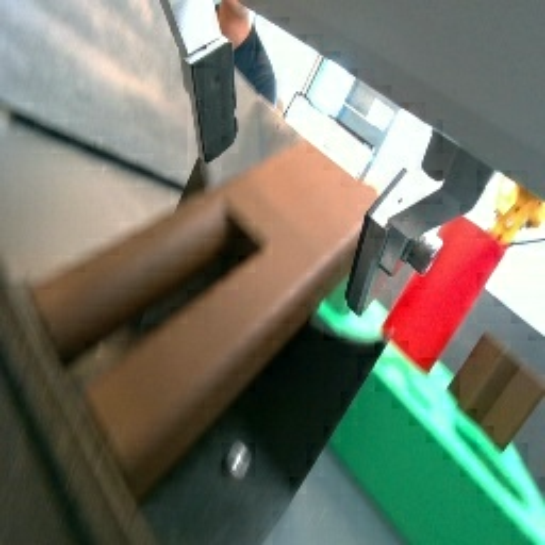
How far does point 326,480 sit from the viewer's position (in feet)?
0.606

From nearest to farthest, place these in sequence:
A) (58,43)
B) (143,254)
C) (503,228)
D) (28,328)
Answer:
(28,328) < (143,254) < (58,43) < (503,228)

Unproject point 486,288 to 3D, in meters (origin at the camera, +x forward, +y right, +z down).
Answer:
(0.499, 0.334, 0.018)

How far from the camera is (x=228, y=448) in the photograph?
14.4cm

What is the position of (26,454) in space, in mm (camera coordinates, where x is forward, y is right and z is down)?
(100, -73, 42)

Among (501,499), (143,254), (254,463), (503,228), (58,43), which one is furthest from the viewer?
(503,228)

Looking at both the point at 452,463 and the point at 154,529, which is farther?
the point at 452,463

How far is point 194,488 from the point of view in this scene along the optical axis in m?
0.119

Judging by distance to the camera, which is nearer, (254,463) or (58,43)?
(254,463)

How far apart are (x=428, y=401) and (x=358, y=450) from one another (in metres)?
0.059

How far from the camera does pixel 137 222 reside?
272 mm

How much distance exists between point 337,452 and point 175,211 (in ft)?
0.488

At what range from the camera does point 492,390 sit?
255 millimetres

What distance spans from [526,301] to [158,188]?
1227mm

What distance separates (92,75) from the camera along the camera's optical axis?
1.048ft

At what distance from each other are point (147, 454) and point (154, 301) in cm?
4.9

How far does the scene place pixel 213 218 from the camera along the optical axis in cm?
13.9

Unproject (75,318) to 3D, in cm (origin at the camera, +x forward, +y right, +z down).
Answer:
(10.7, -6.2, 1.1)

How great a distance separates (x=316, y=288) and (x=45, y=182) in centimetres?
20.1

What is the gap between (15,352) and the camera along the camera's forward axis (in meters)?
0.077

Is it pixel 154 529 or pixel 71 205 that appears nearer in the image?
pixel 154 529

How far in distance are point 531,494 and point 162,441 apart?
0.248 metres

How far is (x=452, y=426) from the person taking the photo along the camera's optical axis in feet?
0.697
